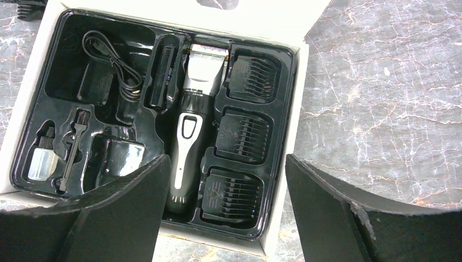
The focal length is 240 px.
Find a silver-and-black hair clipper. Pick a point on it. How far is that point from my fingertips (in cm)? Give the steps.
Where the fingertips would meet: pixel (228, 159), depth ~ 14.9 cm
Silver-and-black hair clipper: pixel (207, 57), depth ~ 25.6 cm
Ahead = object depth - fingertip depth = 25.6 - 14.9 = 10.7 cm
Right of the fingertips ~ -2.3 cm
Down from the fingertips ~ -9.9 cm
Distance = sqrt(ahead**2 + right**2 + down**2) = sqrt(10.7**2 + (-2.3)**2 + (-9.9)**2) = 14.8 cm
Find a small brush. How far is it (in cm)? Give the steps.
Location: (80, 125)
Edge pixels: (59, 190), (85, 110)
Span in pixels = sqrt((85 - 59)**2 + (190 - 110)**2) = 84 px
Physical span ~ 8.2 cm
Depth = focal length * physical span / span in pixels = 240 * 8.2 / 84 = 23.4 cm
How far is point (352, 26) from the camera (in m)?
0.295
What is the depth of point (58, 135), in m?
0.234
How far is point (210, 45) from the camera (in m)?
0.259
